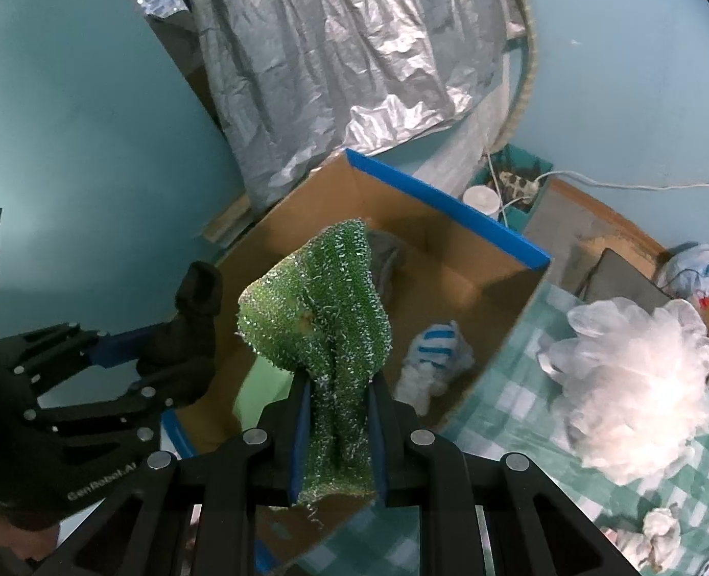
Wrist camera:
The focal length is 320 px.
Tell me the distance between the camera and the spot at pixel [361, 506]. [centimetres] Return JSON. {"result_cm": 15.3}
How far does the camera sit from the green-and-white checked cloth located at [530, 376], in centimetres? Return JSON. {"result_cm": 25.8}
Measure the sparkly green scrub cloth located at [321, 315] to the green-and-white checked cloth located at [530, 376], straight line. [centimetres] Return JSON. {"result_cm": 24.1}
Is the spot at pixel [438, 439] at less than 3 centimeters from the camera? Return JSON. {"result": false}
Can you see whether the spot at pixel [463, 469] or the sparkly green scrub cloth located at [321, 315] is farther from the camera? Return JSON. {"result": "sparkly green scrub cloth located at [321, 315]"}
Distance between the spot at pixel [454, 157] and the spot at pixel [463, 469] please
[centimetres] Return JSON. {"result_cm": 98.6}
what is distance of the spot at pixel [162, 471] to the camera
[centimetres] Return JSON. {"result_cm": 5.7}
